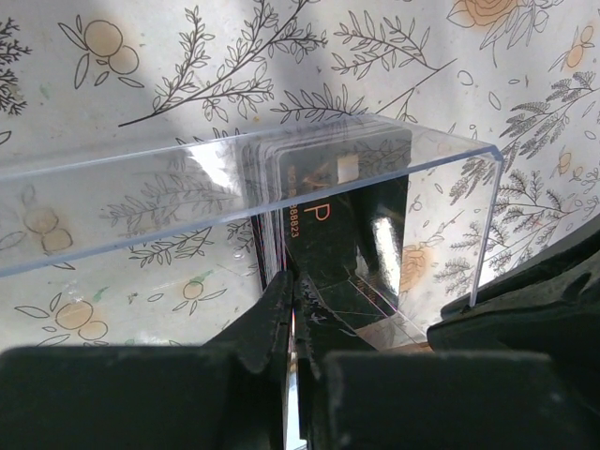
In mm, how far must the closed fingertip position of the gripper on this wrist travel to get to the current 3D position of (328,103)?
69

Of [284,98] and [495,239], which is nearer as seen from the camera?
[284,98]

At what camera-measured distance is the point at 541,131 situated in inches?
8.63

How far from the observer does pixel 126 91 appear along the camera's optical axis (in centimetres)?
12.4

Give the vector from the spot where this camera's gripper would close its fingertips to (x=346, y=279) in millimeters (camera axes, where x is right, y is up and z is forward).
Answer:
(22, -2, 15)

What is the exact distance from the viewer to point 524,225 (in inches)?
9.78

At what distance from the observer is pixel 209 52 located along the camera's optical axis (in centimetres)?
13.0

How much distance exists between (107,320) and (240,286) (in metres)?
0.053

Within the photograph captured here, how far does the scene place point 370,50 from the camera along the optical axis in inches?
6.11

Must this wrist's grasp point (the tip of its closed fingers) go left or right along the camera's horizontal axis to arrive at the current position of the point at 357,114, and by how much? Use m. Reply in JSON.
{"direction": "right", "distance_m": 0.026}

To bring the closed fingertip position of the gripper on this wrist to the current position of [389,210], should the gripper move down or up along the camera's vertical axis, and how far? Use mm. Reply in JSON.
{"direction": "up", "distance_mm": 26}

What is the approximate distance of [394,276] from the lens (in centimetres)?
17.6

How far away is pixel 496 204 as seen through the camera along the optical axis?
228 mm

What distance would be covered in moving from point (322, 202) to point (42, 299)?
0.340 feet

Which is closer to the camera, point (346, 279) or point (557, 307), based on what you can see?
point (557, 307)

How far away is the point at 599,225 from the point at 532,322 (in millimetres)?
31

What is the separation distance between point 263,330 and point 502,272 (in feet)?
0.717

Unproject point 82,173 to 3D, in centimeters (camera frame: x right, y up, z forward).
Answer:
(-6.9, 1.6, 12.7)

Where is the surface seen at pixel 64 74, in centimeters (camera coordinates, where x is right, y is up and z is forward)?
(-6.8, 4.3, 11.6)

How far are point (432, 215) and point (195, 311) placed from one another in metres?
0.126

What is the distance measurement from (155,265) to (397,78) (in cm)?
12.2

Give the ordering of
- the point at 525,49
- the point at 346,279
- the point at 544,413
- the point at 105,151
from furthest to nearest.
the point at 525,49, the point at 346,279, the point at 105,151, the point at 544,413

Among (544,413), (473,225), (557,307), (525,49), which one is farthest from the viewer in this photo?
(473,225)

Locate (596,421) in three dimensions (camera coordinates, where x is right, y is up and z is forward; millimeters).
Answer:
(74, -49, 99)

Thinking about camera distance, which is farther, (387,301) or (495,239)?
(495,239)

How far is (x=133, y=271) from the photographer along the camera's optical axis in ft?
0.488

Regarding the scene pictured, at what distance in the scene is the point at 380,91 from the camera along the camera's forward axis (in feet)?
0.540
